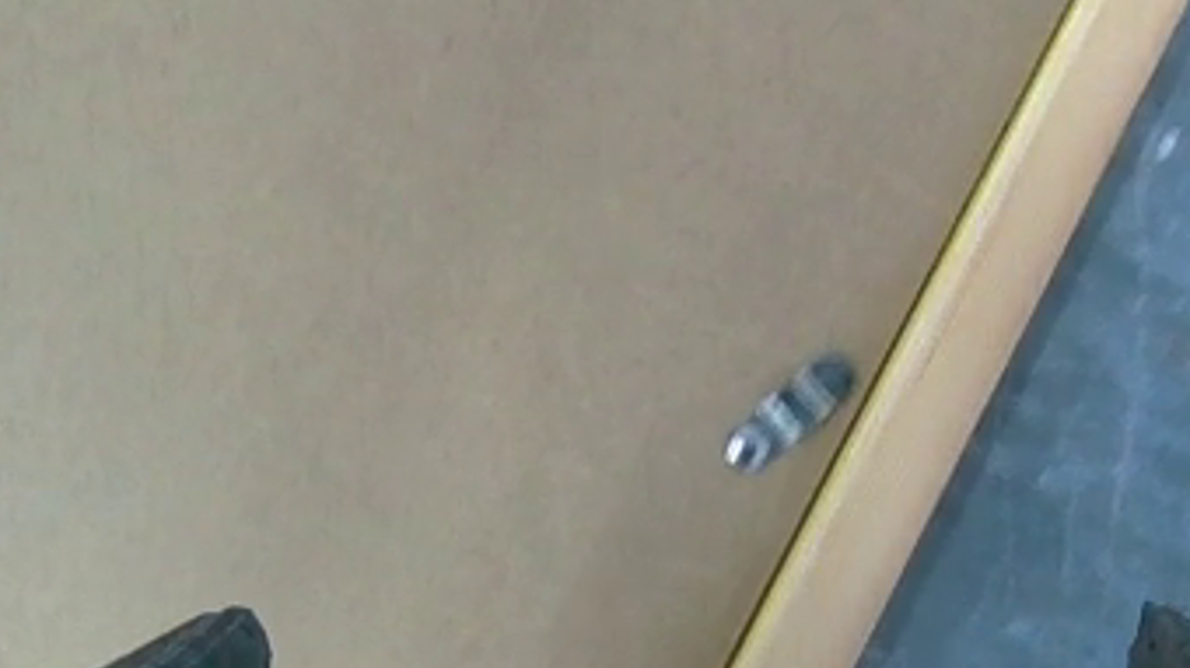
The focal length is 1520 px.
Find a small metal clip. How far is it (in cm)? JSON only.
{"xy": [789, 417], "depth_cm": 23.2}
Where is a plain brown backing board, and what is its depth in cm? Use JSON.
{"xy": [96, 120], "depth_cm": 23.0}
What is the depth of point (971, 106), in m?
0.239
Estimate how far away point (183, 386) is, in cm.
22.5
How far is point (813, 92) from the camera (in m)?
0.240
